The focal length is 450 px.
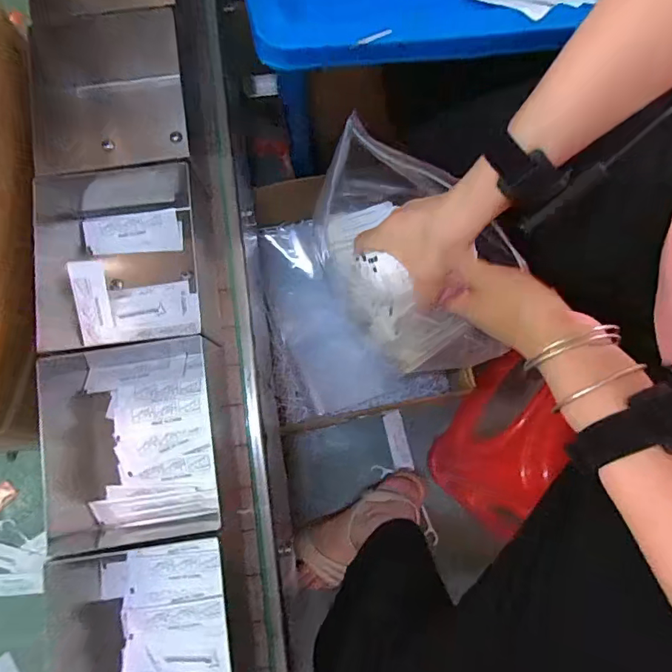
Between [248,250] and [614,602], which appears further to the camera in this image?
[248,250]

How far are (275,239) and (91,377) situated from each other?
14.03 inches

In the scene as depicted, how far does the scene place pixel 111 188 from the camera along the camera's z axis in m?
0.452

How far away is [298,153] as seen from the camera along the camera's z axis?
634 mm

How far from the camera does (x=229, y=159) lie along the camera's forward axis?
0.477 meters

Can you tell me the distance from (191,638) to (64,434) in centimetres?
21.4

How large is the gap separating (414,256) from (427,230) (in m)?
0.024

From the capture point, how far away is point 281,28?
0.334 m

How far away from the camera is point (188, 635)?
0.383 metres

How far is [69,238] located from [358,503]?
1.527 ft

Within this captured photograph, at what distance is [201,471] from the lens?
0.404m

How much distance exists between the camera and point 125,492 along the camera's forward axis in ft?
1.312

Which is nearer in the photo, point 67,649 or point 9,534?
point 67,649

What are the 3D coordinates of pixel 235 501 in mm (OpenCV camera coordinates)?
(-91, 150, 409)

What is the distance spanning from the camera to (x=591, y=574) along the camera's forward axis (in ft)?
1.166

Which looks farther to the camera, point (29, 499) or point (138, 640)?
point (29, 499)

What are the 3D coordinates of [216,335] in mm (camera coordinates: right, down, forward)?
(-115, 0, 433)

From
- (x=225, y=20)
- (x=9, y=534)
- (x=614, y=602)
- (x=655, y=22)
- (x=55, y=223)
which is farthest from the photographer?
(x=9, y=534)

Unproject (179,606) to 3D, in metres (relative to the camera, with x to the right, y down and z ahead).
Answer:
(-0.134, 0.232, 0.388)

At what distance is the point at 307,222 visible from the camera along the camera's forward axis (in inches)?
28.40

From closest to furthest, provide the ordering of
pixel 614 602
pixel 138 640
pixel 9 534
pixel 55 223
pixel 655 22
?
pixel 655 22 < pixel 614 602 < pixel 138 640 < pixel 55 223 < pixel 9 534

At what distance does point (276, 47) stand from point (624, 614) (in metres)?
0.490

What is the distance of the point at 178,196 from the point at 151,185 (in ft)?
0.096
